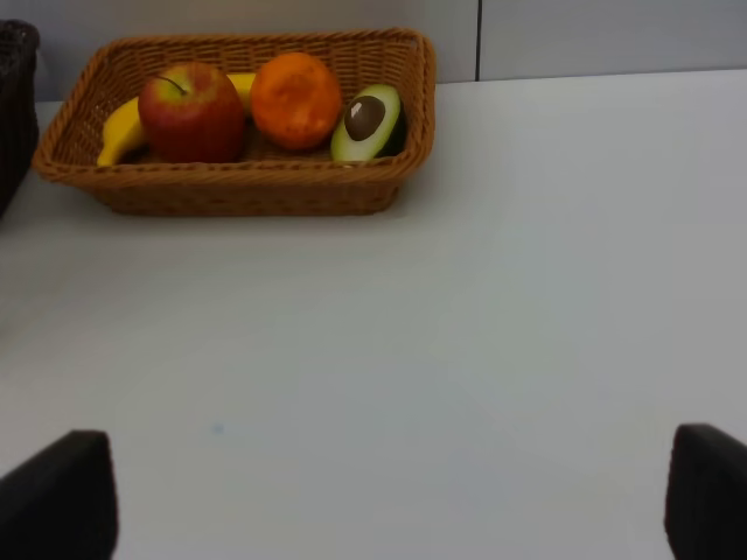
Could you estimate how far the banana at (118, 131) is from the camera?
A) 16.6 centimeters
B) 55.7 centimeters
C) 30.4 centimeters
B
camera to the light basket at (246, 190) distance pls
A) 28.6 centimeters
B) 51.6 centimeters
B
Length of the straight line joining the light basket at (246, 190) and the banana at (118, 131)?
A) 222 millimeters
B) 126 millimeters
B
